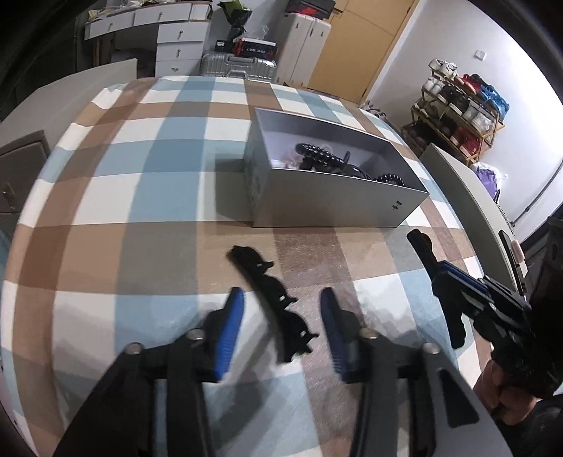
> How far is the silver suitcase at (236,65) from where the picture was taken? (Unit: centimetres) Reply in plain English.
In camera coordinates, the silver suitcase at (236,65) has a depth of 97 cm.
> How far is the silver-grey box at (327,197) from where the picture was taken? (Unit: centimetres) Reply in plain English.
In camera coordinates, the silver-grey box at (327,197) has a depth of 17 cm.
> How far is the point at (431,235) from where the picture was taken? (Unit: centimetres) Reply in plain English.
In camera coordinates, the point at (431,235) has a depth of 27 cm.
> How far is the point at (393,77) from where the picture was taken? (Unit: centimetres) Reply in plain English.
In camera coordinates, the point at (393,77) has a depth of 158 cm.
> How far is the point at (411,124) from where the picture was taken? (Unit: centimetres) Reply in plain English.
In camera coordinates, the point at (411,124) has a depth of 137 cm.
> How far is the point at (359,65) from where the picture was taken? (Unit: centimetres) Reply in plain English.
In camera coordinates, the point at (359,65) has a depth of 159 cm.
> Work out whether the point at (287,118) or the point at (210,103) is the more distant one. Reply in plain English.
Of the two, the point at (287,118) and the point at (210,103), the farther is the point at (210,103).
